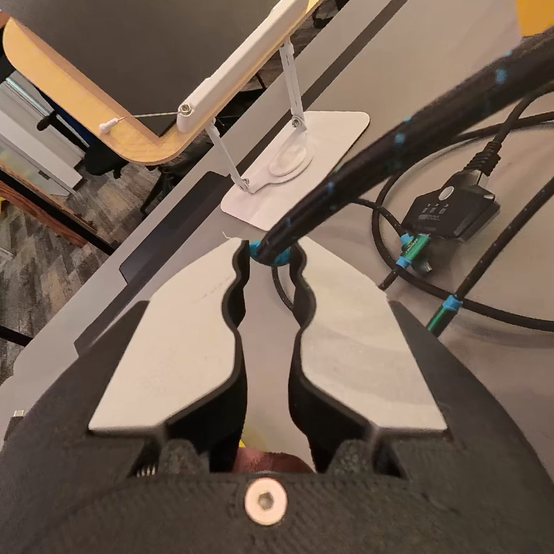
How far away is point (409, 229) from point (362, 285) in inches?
9.89

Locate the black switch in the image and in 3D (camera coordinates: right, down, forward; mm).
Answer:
[448,211], at (137, -53, 272)

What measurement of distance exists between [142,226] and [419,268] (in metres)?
0.549

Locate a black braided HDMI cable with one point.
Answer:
[431, 112]

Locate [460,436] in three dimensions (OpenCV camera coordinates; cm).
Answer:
(3.3, 2.9, 6.3)

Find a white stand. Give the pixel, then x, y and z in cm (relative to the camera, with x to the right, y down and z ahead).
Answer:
[297,164], at (2.8, -16.4, 48.4)

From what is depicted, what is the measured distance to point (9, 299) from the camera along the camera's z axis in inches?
111.31

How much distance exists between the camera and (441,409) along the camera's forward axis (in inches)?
2.64

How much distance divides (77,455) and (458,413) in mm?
70

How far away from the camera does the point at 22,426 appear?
0.204 feet

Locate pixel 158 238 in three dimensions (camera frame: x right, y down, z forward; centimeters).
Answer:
(-21.8, -7.1, 60.4)

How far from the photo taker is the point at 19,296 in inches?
107.99

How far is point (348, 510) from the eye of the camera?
0.161 ft

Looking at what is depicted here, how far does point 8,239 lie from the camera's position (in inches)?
155.80

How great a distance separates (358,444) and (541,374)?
23.7 cm

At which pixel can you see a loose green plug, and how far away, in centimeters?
(416,246), 28.9 centimeters

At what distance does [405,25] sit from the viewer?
0.562 meters

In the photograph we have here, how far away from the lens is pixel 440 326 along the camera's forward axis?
0.255 m
